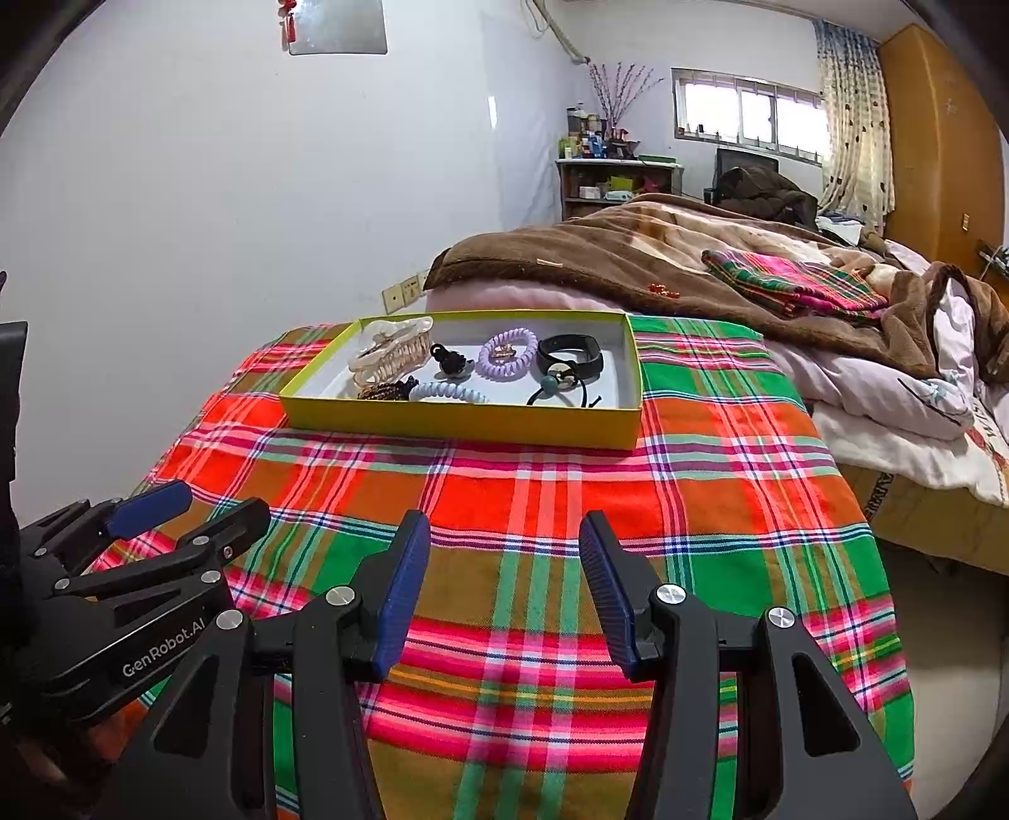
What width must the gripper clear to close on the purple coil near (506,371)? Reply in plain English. The purple coil near (506,371) is approximately 0.054 m in width.
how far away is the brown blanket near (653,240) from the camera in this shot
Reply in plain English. The brown blanket near (653,240) is at a depth of 0.721 m.
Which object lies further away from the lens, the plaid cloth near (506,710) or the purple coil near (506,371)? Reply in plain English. Comparing how far the plaid cloth near (506,710) and the purple coil near (506,371) are from the camera, the farther is the purple coil.
